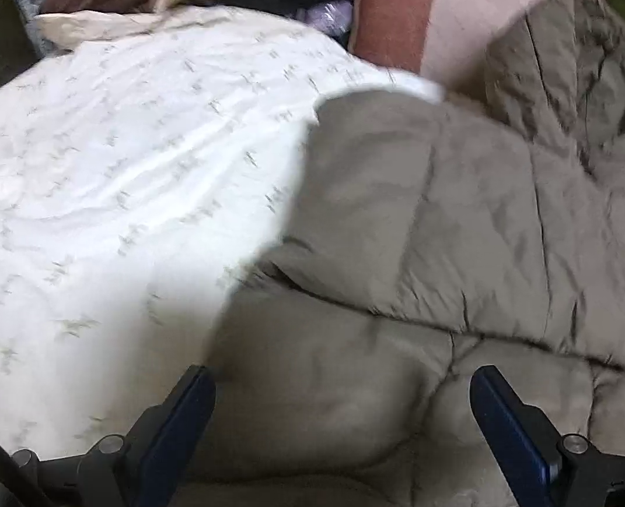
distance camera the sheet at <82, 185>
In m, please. 0.249
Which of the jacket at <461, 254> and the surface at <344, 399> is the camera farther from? jacket at <461, 254>
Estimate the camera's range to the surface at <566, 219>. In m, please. 0.180
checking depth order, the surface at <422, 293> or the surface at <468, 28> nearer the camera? surface at <422, 293>
